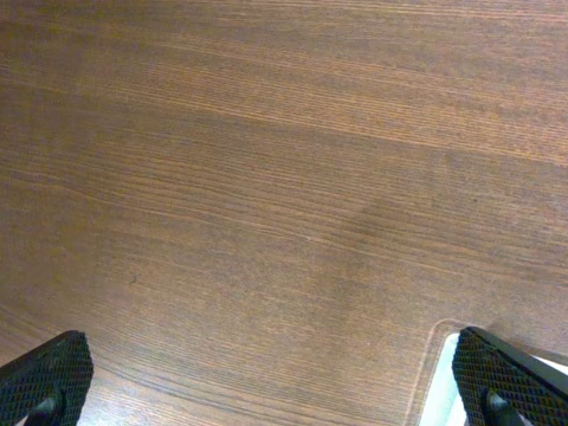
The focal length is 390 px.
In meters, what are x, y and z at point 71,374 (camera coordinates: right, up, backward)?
(-0.048, -0.037, -0.086)

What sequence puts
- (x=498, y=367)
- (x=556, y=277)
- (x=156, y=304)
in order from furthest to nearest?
1. (x=156, y=304)
2. (x=556, y=277)
3. (x=498, y=367)

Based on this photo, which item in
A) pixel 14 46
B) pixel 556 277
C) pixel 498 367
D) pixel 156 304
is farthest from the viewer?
pixel 14 46

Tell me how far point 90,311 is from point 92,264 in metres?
0.046

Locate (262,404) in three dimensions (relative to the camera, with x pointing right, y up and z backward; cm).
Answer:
(-2.0, -17.0, -33.9)

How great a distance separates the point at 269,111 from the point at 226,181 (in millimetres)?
77

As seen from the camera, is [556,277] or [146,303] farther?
[146,303]

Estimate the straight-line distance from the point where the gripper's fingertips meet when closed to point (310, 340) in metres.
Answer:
0.256

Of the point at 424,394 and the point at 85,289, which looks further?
the point at 85,289

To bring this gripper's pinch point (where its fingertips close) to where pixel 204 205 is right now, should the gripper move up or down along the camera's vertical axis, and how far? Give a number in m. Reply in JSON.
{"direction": "up", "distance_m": 0.041}

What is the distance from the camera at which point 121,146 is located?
0.383 metres

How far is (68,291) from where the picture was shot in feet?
1.235

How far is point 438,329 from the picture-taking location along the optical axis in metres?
0.324

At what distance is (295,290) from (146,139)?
0.209 meters

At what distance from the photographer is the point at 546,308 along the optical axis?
31.4 centimetres

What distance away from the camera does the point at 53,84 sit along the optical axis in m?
0.403

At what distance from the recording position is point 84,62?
40.0 cm

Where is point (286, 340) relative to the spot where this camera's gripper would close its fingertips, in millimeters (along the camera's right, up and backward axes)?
(5, -79, -246)

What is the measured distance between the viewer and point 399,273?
1.092ft

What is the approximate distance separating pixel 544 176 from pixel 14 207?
0.507 metres

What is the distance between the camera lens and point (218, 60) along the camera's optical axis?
377 mm

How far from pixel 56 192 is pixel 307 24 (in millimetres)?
303

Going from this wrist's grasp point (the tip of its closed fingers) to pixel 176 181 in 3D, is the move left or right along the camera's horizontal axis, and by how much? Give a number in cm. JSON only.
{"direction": "left", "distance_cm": 10.1}

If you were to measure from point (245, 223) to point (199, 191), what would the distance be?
55mm

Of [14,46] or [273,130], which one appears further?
[14,46]

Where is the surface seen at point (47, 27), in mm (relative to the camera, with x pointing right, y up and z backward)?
(-258, 203, -411)

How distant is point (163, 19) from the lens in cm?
39.0
